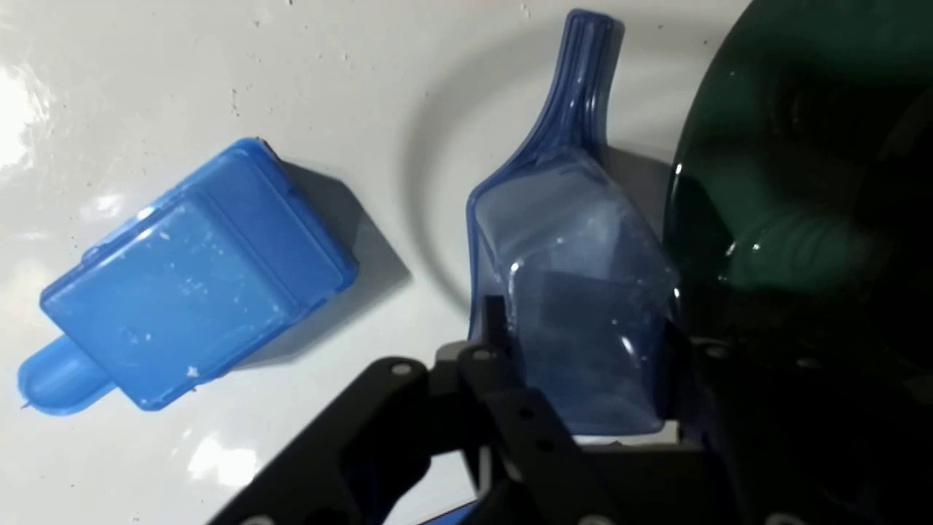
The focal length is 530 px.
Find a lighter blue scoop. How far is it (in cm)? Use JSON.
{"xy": [197, 284], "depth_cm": 14.7}
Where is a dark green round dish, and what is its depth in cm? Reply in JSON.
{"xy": [781, 94], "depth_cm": 18.6}
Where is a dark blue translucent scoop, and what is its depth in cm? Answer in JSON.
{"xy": [568, 240], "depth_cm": 14.9}
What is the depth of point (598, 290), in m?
0.145
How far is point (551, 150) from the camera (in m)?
0.190
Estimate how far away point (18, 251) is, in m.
0.184
